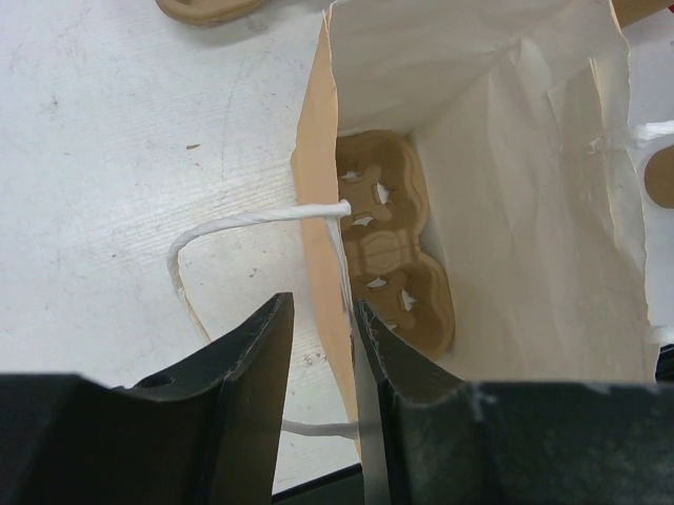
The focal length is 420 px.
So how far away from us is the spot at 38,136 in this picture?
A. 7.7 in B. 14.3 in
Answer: B
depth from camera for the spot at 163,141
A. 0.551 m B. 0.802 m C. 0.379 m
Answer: C
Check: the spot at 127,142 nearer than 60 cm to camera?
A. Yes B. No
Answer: A
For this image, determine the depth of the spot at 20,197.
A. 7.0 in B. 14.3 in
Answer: B
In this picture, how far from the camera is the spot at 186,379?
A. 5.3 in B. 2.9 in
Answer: B
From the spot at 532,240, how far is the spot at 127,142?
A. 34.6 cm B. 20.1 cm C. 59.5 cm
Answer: A
